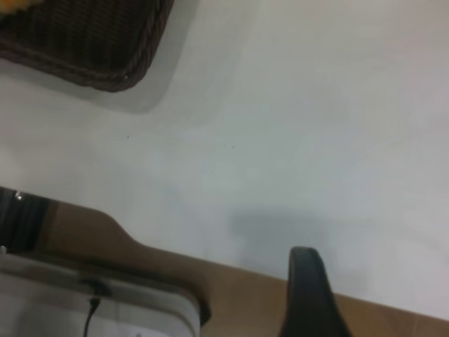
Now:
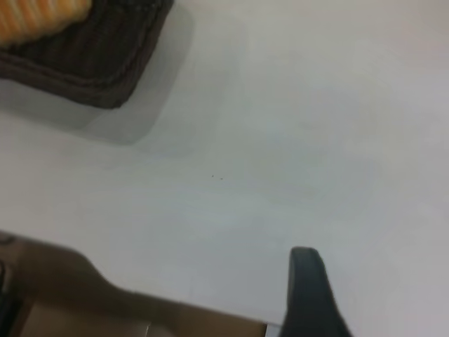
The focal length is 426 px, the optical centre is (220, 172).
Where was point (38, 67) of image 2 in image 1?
[53, 61]
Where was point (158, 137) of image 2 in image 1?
[171, 105]
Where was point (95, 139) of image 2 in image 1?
[111, 108]
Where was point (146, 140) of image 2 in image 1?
[160, 109]
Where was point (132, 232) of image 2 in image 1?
[152, 198]
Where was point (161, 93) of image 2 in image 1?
[171, 57]
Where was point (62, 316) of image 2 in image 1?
hidden
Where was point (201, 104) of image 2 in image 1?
[212, 69]
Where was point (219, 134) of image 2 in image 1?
[229, 101]
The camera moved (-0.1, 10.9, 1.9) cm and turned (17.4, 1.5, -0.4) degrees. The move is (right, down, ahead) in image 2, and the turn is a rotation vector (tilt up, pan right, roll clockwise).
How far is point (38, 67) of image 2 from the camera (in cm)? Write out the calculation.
In image 1: (53, 61)
Lens distortion: small
Without the rotation = (53, 61) rotated by (-17.4, -1.5, 0.4) degrees = (46, 191)
Disparity in y = 191 - 67 = 124 px
Pixels from centre = 191 - 172 = 19 px
Depth = (focal length * move down - pixels from centre * move ahead) / disparity = (426 * 10.9 - 19 * 1.9) / 124 = (4643.4 - 36.1) / 124 = 4607.3 / 124 = 37.2 cm
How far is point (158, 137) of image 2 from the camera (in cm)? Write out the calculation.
In image 1: (171, 105)
Lens distortion: small
Without the rotation = (171, 105) rotated by (-17.4, -1.5, 0.4) degrees = (160, 235)
Disparity in y = 235 - 137 = 98 px
Pixels from centre = 235 - 172 = 63 px
Depth = (focal length * move down - pixels from centre * move ahead) / disparity = (426 * 10.9 - 63 * 1.9) / 98 = (4643.4 - 119.7) / 98 = 4523.7 / 98 = 46.2 cm
